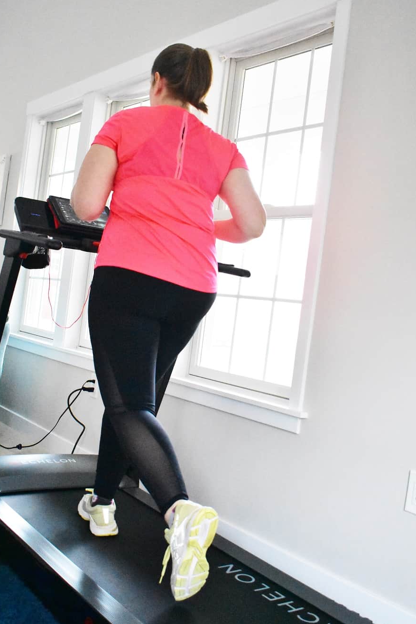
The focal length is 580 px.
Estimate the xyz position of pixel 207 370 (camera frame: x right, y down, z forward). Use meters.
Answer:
(0.00, 0.25, 2.44)

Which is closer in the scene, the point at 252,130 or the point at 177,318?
the point at 177,318

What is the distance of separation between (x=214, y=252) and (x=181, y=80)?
0.45 m

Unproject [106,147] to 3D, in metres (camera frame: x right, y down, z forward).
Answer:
(-0.25, -0.40, 1.39)

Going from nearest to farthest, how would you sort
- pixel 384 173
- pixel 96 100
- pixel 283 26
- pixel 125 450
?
pixel 125 450
pixel 384 173
pixel 283 26
pixel 96 100

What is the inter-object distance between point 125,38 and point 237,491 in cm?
233

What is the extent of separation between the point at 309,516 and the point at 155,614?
70 cm

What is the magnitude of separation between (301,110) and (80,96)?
1.59 metres

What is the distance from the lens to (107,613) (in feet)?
4.18

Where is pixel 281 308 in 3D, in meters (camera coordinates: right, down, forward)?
(0.28, -0.01, 2.21)

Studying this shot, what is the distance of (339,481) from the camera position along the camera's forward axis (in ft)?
5.92

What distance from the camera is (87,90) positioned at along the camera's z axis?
3215 millimetres

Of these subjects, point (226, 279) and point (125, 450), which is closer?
point (125, 450)

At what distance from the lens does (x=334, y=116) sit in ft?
6.34

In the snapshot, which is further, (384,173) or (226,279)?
(226,279)

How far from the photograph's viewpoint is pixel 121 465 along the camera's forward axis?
1.60m

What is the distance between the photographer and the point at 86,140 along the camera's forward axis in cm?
321

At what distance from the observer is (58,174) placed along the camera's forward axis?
12.2 feet

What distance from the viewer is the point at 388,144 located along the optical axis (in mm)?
1792

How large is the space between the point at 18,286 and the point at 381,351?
280 cm

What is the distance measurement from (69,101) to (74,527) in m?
2.55

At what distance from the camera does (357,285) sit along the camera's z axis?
1834 millimetres

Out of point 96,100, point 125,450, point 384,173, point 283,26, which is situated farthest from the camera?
point 96,100
